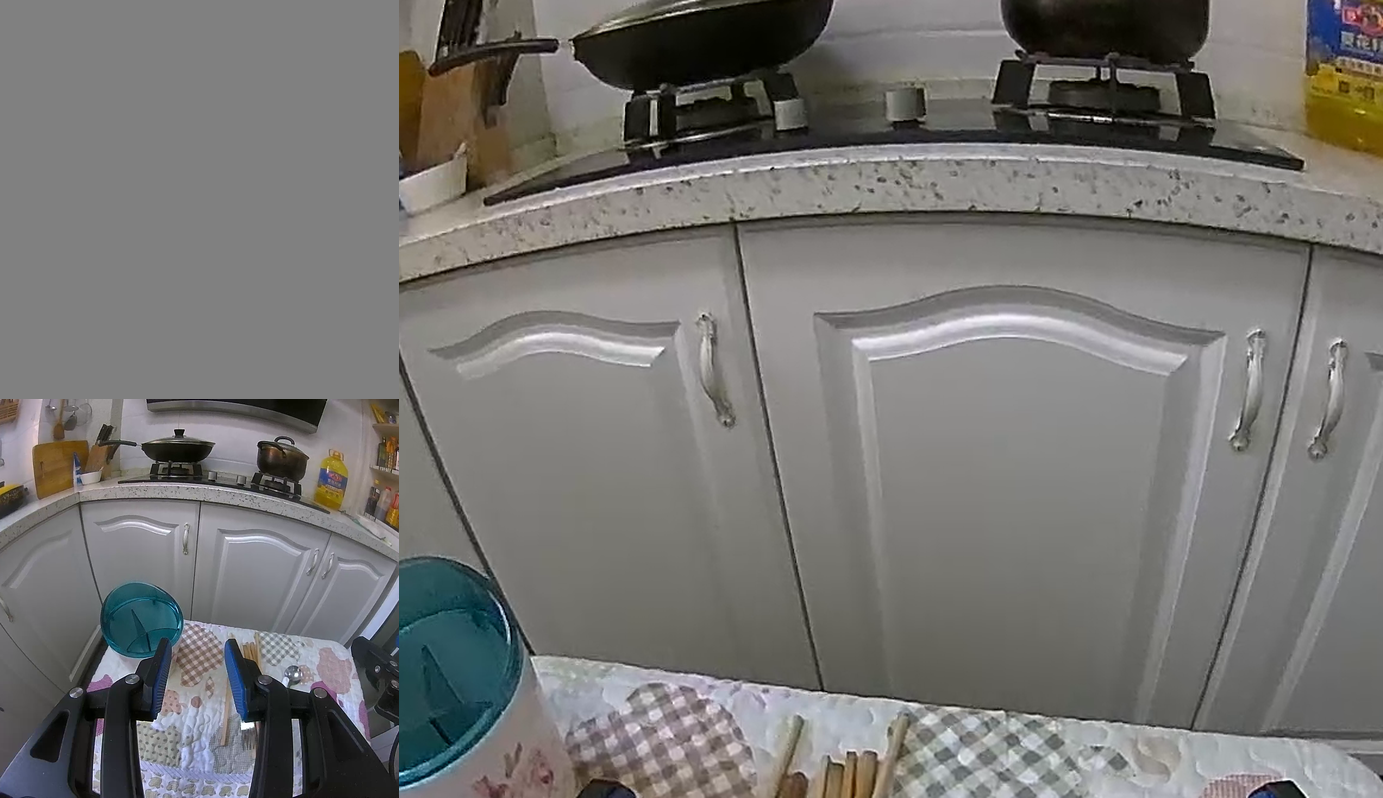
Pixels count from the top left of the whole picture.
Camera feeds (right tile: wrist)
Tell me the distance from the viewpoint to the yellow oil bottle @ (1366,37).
It's roughly 694 mm from the lens.
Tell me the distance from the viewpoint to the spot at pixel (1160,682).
It's roughly 715 mm from the lens.
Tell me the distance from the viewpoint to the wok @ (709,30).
It's roughly 707 mm from the lens.
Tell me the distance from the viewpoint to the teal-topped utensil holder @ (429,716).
It's roughly 301 mm from the lens.
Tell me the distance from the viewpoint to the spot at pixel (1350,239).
It's roughly 446 mm from the lens.
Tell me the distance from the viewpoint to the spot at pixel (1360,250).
It's roughly 465 mm from the lens.
